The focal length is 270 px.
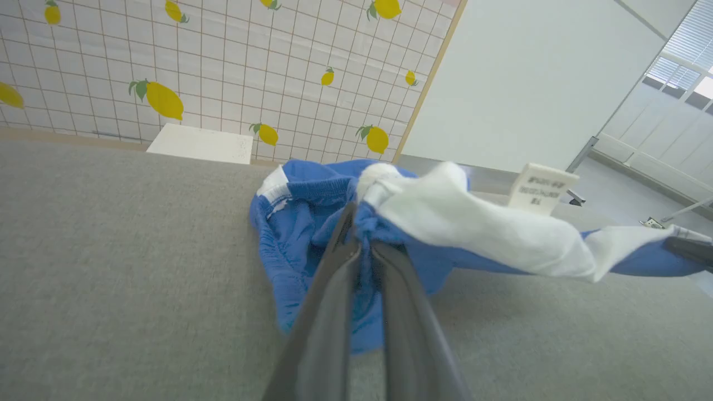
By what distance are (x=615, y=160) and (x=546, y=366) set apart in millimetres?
3365

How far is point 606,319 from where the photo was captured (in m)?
0.261

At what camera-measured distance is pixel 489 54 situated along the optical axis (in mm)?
956

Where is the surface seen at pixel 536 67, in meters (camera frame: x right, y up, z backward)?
(0.703, 0.470, -1.027)

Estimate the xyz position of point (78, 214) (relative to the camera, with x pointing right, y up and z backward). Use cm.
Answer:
(-20.3, -1.8, -19.1)

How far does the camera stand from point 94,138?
2.204ft

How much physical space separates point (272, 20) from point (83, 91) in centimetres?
47.0

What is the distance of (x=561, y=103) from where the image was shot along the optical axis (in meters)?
1.161

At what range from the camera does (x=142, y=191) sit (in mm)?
229

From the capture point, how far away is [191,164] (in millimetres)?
283

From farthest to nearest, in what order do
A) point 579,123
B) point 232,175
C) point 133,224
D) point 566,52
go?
point 579,123, point 566,52, point 232,175, point 133,224

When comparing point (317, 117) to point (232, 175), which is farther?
point (317, 117)

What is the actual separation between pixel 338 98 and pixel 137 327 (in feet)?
2.280

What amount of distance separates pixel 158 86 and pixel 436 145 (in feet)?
3.155

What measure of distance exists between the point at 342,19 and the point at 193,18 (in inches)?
12.87

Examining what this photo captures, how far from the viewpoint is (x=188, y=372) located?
0.136m

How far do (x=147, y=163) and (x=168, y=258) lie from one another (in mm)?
132

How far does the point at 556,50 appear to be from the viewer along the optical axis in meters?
1.001

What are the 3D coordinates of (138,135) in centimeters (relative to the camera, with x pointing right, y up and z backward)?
(-56.0, 14.0, -69.4)

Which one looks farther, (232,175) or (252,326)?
(232,175)

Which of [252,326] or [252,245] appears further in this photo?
[252,245]

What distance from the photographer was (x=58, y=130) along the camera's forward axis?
2.097 ft

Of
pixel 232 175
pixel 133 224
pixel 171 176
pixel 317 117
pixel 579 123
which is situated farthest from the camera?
pixel 579 123
